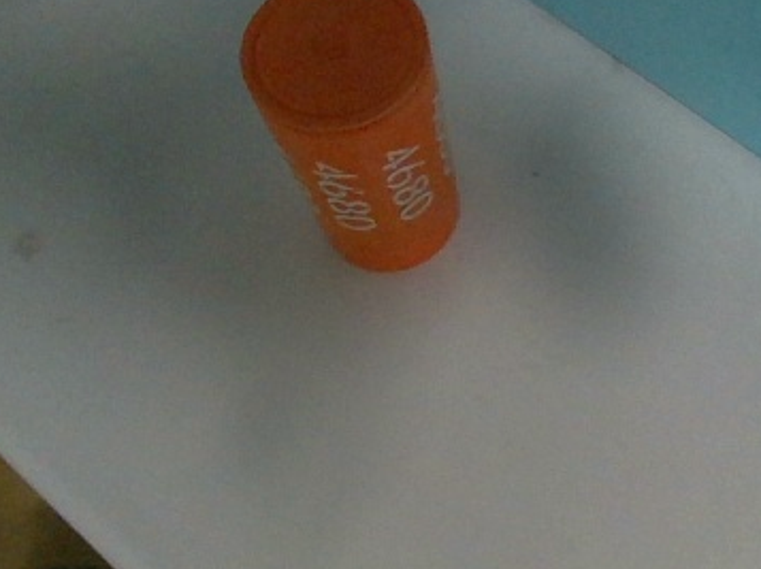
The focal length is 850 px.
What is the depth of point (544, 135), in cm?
29.2
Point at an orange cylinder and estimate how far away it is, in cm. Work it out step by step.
Position in the image: (339, 77)
Edges: (288, 157), (435, 84)
Span in the image = sqrt((435 - 288)**2 + (157 - 84)**2) = 164 px
Actual span ~ 4.2 cm
Distance = focal length * actual span / span in the image = 850 * 4.2 / 164 = 21.8 cm
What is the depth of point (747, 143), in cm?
28.1
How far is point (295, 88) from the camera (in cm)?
20.5
